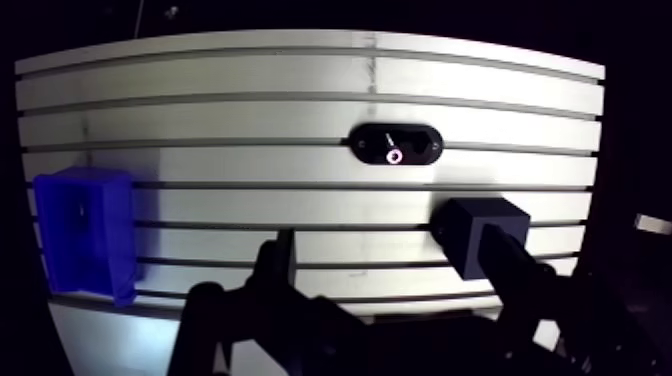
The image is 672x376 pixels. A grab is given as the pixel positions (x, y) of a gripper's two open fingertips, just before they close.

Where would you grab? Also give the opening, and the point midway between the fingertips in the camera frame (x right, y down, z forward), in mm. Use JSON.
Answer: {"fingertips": [[404, 180], [422, 107]], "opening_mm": 85, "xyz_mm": [104, -53, 421]}

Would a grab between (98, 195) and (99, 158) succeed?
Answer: Yes

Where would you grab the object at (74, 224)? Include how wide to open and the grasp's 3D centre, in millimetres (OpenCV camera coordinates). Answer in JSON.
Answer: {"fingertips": [[89, 161], [91, 188]], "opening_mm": 31, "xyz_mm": [-263, -19, 380]}

